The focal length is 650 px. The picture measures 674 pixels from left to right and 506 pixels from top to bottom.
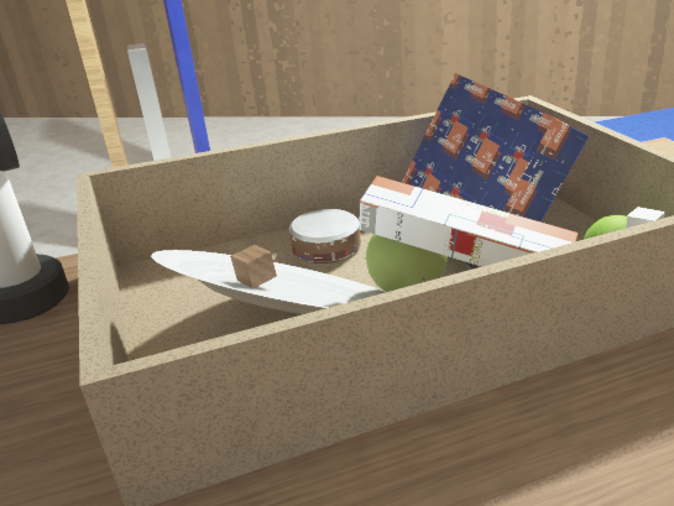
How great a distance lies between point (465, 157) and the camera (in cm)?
74.0

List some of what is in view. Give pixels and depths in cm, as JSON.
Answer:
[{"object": "plate", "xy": [281, 287], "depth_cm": 65.2}, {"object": "box", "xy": [453, 224], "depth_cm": 58.4}, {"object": "block", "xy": [254, 266], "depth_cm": 60.2}]

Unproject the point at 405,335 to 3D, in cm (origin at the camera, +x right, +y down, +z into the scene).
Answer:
(5.3, 6.4, 49.7)

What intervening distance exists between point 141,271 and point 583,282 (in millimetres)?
510

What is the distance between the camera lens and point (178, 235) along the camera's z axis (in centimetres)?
82.0

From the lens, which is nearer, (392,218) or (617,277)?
(617,277)

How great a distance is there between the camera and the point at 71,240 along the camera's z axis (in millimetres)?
2751

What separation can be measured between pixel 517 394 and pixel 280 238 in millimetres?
397

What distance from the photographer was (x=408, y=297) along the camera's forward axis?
18.99 inches

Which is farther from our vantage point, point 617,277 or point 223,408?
point 617,277

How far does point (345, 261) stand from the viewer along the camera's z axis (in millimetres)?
774

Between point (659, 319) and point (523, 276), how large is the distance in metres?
0.185

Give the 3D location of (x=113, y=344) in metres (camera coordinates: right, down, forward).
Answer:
(-0.182, 0.075, 0.552)

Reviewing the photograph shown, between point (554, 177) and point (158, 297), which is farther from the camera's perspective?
point (158, 297)

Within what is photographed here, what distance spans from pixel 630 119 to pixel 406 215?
1.785m

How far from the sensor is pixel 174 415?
46.0 cm

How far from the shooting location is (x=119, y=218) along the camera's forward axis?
788mm

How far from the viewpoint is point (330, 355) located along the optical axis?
1.581ft
